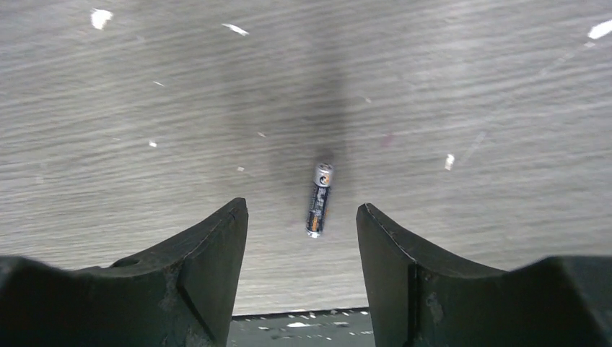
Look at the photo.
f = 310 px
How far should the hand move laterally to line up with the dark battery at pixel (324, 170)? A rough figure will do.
12 millimeters right
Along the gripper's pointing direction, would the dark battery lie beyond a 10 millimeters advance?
Yep
